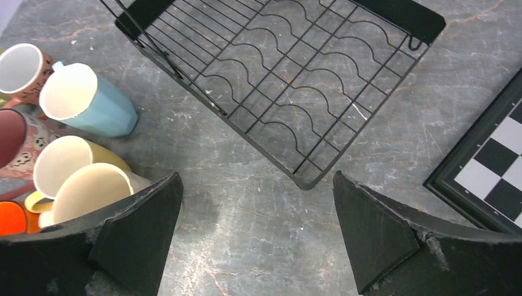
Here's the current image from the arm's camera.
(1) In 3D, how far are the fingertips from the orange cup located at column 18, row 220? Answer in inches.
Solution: 14.2 in in a straight line.
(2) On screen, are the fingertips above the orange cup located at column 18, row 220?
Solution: Yes.
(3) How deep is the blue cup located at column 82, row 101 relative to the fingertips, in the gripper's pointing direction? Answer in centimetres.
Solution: Approx. 18.1 cm.
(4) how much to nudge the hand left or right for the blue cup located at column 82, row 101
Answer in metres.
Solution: Around 0.228 m to the left.
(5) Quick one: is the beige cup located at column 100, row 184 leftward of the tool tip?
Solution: Yes.
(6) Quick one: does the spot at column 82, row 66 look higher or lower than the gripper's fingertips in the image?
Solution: In the image, the spot at column 82, row 66 appears higher than the gripper's fingertips.
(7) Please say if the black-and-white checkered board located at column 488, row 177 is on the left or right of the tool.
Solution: I'm going with right.
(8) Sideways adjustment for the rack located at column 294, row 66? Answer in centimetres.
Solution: 5.6 cm to the right to line up with the rack located at column 294, row 66.
